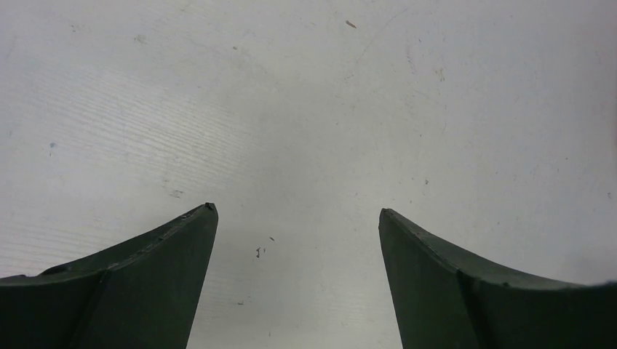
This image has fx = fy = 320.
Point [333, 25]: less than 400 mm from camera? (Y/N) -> Y
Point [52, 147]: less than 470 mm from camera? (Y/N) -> Y
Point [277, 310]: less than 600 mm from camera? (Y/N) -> Y
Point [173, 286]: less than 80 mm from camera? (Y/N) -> N
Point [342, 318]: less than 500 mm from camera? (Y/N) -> Y
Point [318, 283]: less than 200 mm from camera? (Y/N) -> N
